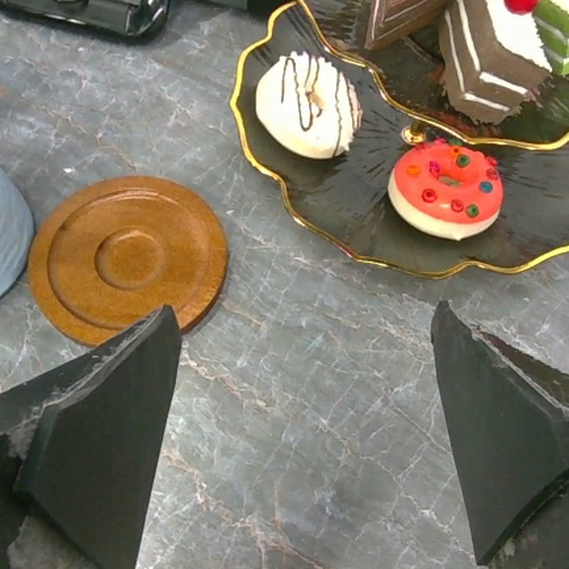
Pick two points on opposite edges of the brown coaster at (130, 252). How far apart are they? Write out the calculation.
Actual size ≈ 10.8 cm
Edge pixels: (29, 273), (226, 243)
Apparent size = √((226 − 29)² + (273 − 243)²) = 199 px
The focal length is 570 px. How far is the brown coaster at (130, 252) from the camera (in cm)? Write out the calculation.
Depth = focal length × actual size ÷ apparent size = 570 × 10.8 ÷ 199 = 30.9 cm
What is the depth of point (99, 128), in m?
0.37
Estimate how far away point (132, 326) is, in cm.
12.6
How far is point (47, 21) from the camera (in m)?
0.40
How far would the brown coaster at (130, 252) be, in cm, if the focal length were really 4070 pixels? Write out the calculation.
Depth = focal length × actual size ÷ apparent size = 4070 × 10.8 ÷ 199 = 220.9 cm
